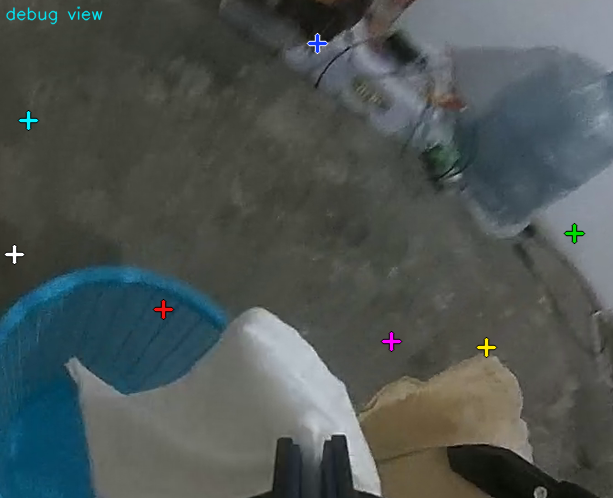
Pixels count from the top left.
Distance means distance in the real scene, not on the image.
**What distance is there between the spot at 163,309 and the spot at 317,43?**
66.5 cm

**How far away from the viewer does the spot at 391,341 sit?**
88.0 cm

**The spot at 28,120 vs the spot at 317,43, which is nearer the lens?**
The spot at 28,120

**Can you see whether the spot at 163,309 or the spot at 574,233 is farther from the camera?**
The spot at 574,233

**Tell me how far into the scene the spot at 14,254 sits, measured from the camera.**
60.7 cm

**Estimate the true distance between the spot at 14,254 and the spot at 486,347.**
81.7 cm

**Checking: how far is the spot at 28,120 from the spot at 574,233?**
122.7 cm

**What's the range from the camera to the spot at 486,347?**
100.9 cm

